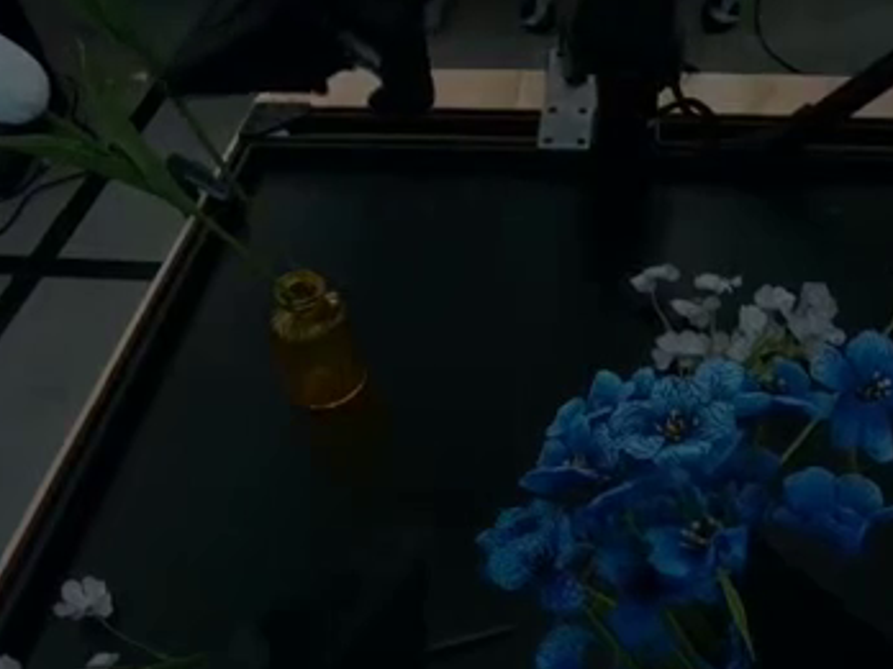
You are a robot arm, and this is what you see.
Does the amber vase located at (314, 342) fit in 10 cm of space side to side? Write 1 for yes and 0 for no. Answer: 1
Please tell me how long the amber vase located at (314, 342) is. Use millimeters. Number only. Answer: 101
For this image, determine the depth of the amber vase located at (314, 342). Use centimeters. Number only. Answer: 57.0
